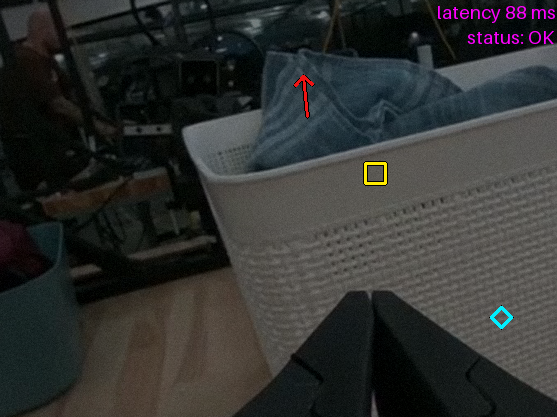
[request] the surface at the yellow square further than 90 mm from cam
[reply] yes
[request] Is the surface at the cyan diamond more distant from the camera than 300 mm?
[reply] no
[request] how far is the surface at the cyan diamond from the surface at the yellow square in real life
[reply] approximately 87 mm
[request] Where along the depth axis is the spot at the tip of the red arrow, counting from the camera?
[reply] approximately 423 mm
